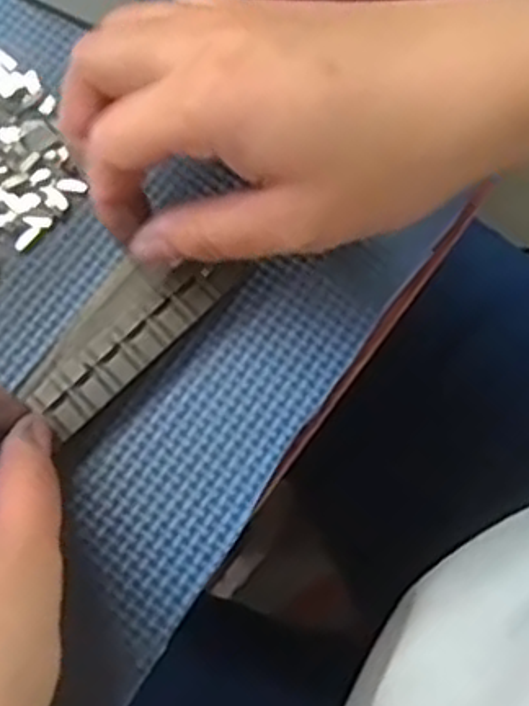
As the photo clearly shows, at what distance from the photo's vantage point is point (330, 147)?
261mm

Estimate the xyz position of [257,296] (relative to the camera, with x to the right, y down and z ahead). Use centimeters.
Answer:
(-0.3, -1.9, 33.7)

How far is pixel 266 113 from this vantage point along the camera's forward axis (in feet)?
0.849

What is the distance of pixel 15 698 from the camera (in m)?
0.239

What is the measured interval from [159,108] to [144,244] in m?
0.049

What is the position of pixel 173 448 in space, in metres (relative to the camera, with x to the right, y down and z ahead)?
(-0.030, 0.031, 0.320)

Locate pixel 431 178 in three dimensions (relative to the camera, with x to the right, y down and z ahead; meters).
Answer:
(0.044, -0.046, 0.266)

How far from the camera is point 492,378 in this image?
46.1cm

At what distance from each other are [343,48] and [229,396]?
0.396 feet

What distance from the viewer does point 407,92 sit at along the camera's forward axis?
0.841 feet

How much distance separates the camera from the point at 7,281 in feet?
1.093

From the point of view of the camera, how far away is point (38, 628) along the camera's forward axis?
0.821ft

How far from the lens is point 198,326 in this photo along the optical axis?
1.074 feet

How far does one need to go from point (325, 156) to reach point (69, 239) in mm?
115

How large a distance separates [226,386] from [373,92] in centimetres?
11.3

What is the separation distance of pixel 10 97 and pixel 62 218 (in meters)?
0.050

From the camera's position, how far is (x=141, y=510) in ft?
1.028
